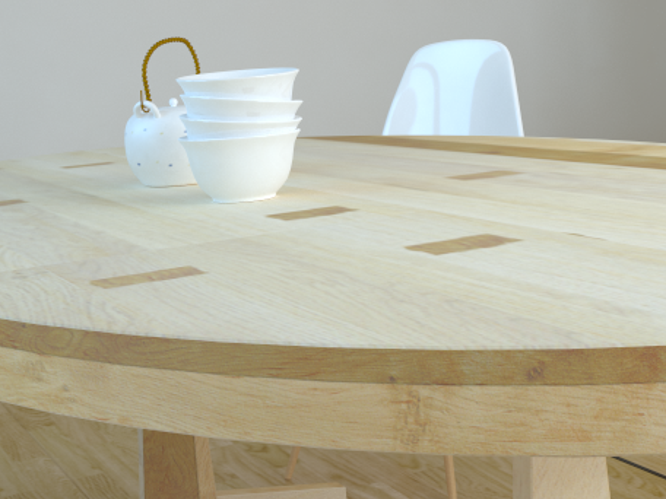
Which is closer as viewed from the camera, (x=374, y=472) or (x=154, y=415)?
(x=154, y=415)

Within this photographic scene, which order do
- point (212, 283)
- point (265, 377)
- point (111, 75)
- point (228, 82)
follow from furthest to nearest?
point (111, 75)
point (228, 82)
point (212, 283)
point (265, 377)

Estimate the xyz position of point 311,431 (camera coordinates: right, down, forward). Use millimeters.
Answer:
(-13, 114, 829)

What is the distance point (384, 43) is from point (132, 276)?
14.7 ft

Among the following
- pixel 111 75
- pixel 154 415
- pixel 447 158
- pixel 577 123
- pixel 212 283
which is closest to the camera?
pixel 154 415

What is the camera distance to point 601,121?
6.03 m

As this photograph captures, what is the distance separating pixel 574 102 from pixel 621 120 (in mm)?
286

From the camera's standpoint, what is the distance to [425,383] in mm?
789

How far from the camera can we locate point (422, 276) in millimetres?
1011

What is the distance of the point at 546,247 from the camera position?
1096 millimetres

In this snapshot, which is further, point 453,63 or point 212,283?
point 453,63

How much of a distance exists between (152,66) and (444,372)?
4.45 meters

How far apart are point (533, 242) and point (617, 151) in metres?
0.79

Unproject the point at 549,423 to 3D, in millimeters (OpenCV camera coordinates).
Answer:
(128, 103, 768)

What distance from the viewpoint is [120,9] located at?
501 centimetres

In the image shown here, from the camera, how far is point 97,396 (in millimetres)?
931

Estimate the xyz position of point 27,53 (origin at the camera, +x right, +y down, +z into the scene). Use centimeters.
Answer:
(-114, -74, 489)

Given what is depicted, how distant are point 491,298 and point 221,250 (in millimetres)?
386

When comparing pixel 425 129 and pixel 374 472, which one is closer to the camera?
pixel 374 472

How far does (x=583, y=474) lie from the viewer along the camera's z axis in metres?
1.22

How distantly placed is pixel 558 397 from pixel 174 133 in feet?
3.72

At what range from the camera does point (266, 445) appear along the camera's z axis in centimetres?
305

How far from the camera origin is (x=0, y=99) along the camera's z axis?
4.87 meters
